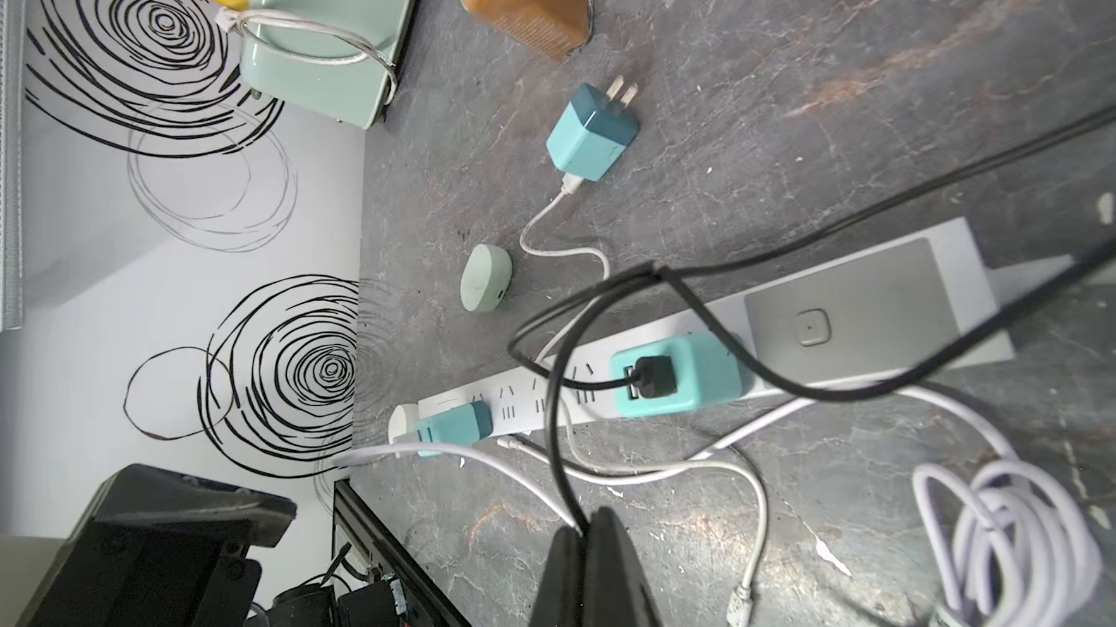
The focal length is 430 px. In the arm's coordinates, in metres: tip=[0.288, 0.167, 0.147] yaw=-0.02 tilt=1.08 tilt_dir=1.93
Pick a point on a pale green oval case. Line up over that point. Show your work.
Pale green oval case: pixel (485, 276)
Spot straight below the gripper: (760, 557)
Gap right in the picture ~ -0.183 m
Gap up in the picture ~ 0.191 m
Picture right, in the arm's axes = (cos(yaw), sin(yaw)) = (cos(-0.02), sin(-0.02)) = (1.000, -0.020)
Picture up, in the arm's axes = (-sin(yaw), cos(yaw)) = (0.020, 1.000)
Move = gap right * picture right + gap up * picture up = -0.183 * (1.000, -0.020) + 0.191 * (0.020, 1.000) = (-0.179, 0.195) m
New position = tip + move = (0.288, 0.167) + (-0.179, 0.195) = (0.109, 0.362) m
Length of the move = sqrt((-0.179)**2 + 0.195**2) = 0.265 m
Already lined up (within 0.02 m)? 0.265 >= 0.02, so no
